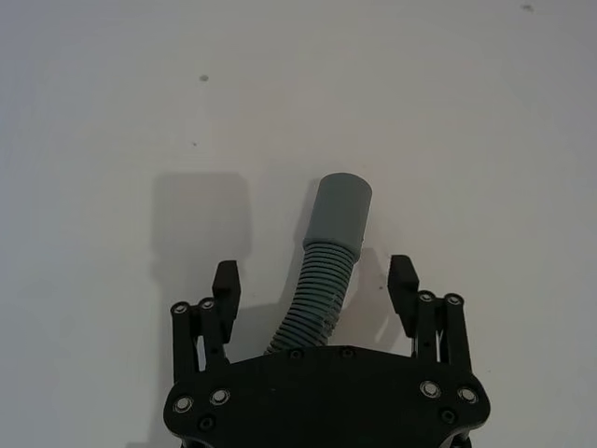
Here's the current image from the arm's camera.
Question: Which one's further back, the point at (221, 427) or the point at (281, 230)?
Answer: the point at (281, 230)

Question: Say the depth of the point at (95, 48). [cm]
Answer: 22.1 centimetres

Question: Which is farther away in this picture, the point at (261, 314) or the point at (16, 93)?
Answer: the point at (16, 93)

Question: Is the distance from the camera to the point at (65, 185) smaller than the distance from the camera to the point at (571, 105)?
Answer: yes

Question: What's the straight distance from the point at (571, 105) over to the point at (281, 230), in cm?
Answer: 21.4 centimetres

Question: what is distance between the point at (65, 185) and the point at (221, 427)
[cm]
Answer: 15.5 centimetres

